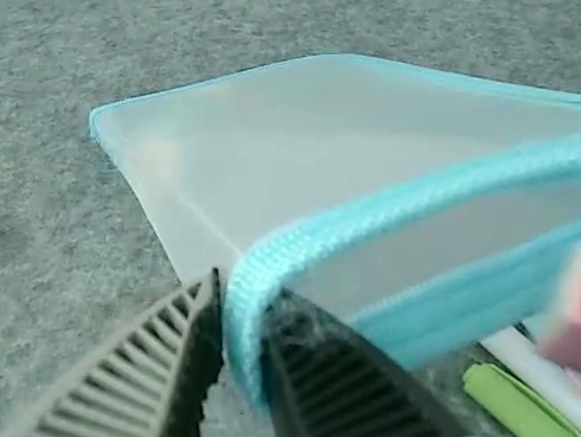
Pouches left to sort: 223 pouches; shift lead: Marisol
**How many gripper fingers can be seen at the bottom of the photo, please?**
Two gripper fingers

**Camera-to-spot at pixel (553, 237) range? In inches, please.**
5.4in

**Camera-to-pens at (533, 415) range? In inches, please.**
8.2in

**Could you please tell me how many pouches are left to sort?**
There are 223 pouches left to sort.

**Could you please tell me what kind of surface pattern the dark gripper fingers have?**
Raised parallel ridges

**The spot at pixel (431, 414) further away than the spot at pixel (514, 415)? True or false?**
false

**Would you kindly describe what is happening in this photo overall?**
A dark gripper is holding the edge of a translucent pouch with light blue trim above a speckled grey surface. A green object and a white one lie at the lower right, and a blurry pink shape appears at the right edge.

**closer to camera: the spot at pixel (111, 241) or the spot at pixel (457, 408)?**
the spot at pixel (457, 408)

